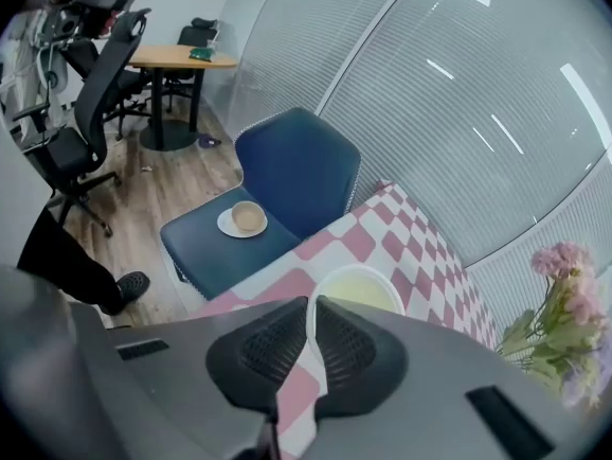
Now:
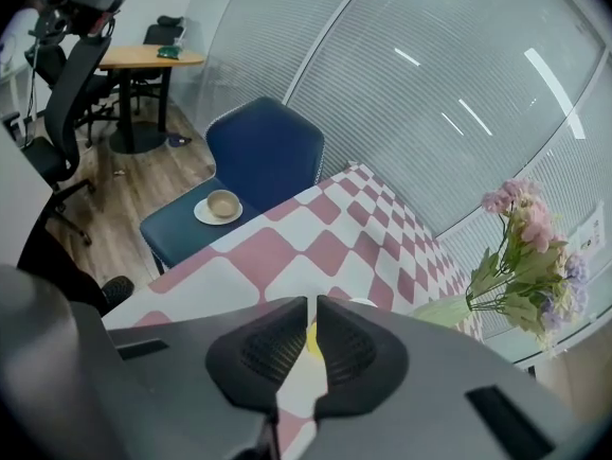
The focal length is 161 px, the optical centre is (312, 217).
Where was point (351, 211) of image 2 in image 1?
[385, 243]
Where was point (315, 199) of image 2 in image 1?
[349, 231]
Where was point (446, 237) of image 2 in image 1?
[476, 269]
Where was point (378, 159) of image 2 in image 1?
[410, 176]
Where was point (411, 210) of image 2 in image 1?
[442, 236]
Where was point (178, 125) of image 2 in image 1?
[208, 126]
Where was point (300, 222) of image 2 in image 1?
[332, 260]
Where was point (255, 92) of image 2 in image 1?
[288, 99]
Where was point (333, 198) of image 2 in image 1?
[367, 228]
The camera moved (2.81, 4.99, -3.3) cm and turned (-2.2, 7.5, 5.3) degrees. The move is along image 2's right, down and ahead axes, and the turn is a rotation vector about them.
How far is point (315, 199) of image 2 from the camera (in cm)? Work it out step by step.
Same point in image 1: (349, 231)
Lens distortion: small
Corrected for the turn = (349, 231) rotated by (2.2, -7.5, -5.3) degrees = (328, 222)
Shift in y = 222 - 199 = 23 px
Pixels from centre = 222 - 217 = 5 px
Depth = (focal length * move down - pixels from centre * move ahead) / shift = (161 * 4.99 - 5 * (-3.3)) / 23 = (803.39 - (-16.5)) / 23 = 819.89 / 23 = 35.6 cm
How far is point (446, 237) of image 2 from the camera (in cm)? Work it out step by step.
Same point in image 1: (476, 269)
Lens distortion: too large to triangulate
Estimated depth ~ 68.5 cm
